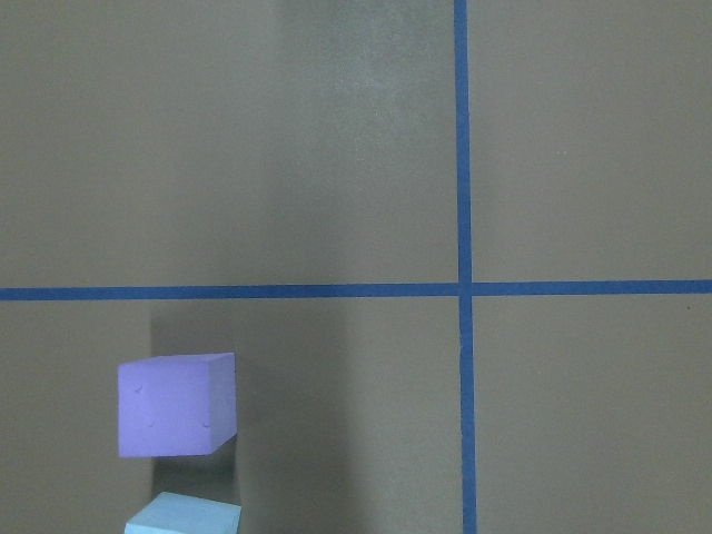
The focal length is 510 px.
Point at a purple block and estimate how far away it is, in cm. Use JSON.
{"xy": [176, 399], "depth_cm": 33.4}
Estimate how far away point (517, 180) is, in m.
0.393
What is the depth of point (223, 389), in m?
0.362
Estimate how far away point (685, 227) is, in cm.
38.3
